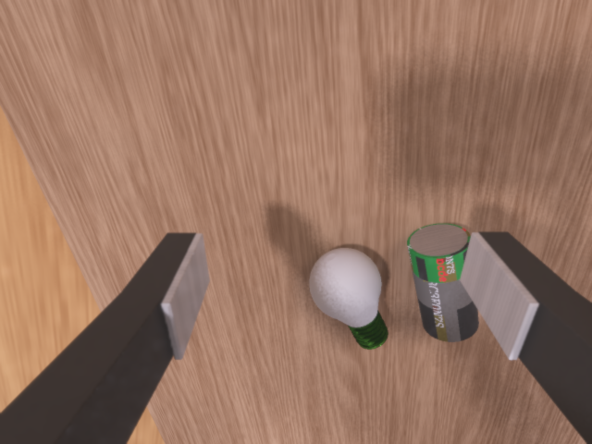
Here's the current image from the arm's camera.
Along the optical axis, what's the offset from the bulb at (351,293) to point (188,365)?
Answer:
7.3 cm farther.
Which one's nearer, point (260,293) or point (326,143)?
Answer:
Point (326,143) is closer.
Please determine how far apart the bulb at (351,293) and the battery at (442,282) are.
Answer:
~3.9 cm
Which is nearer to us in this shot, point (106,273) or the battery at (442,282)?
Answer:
The battery at (442,282) is the nearer one.
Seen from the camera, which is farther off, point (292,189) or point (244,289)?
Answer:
Point (244,289).
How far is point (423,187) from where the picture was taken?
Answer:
16.1 cm or so.
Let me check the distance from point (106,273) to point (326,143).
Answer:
My estimate is 13.2 cm.
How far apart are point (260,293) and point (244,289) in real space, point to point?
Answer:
Best guess: 0.9 cm.
